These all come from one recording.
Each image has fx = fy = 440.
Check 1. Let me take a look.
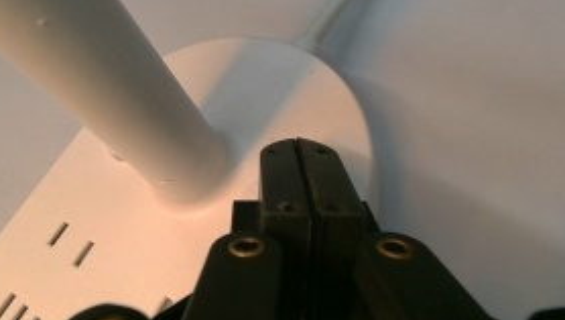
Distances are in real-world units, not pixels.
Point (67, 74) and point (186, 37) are 13.0cm apart.
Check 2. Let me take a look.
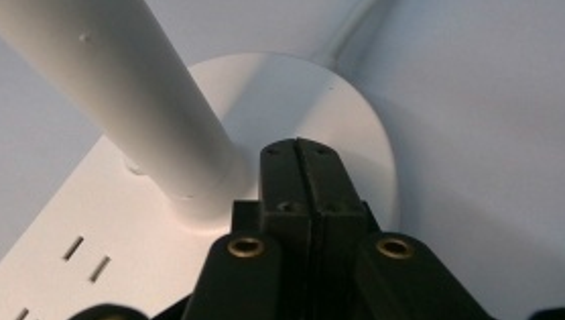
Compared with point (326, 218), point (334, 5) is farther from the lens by 12.0cm.
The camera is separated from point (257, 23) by 19.8cm.
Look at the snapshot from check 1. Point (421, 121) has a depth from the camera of 15.0cm.
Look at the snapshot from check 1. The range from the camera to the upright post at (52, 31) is 6.6cm.
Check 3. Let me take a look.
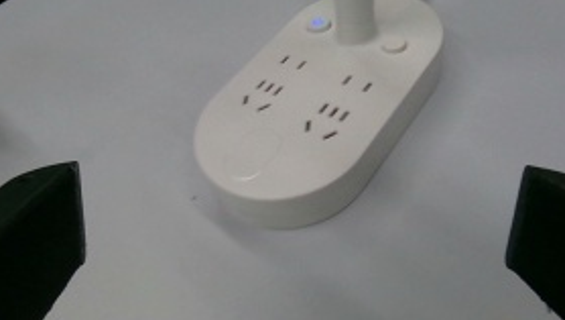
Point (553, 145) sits 23.5cm from the camera.
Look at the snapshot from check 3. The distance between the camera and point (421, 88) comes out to 25.2cm.
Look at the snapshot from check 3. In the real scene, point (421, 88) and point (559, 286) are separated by 18.2cm, point to point.
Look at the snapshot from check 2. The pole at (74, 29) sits 6.2cm from the camera.
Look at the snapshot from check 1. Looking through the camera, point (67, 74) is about 7.3cm away.
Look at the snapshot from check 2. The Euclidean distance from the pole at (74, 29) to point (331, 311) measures 6.1cm.
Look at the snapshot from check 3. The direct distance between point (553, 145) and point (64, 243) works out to 23.8cm.
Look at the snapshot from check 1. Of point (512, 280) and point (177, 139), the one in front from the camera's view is point (177, 139).
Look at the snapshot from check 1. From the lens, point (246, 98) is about 13.5cm away.
